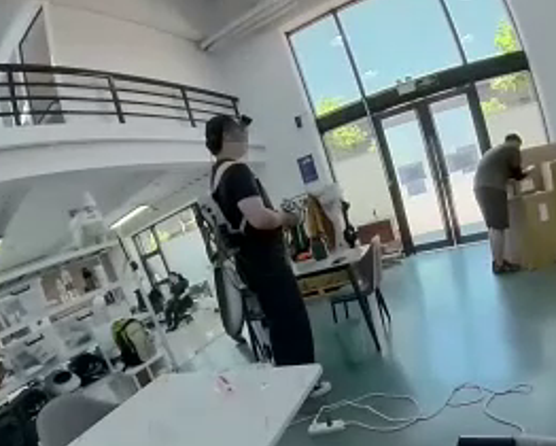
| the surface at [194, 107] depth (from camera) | 547 centimetres. |
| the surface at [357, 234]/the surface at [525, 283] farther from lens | The surface at [357, 234]. |
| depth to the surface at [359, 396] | 177 centimetres. |
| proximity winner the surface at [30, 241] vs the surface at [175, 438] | The surface at [175, 438]. |
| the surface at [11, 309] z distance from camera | 241 centimetres. |
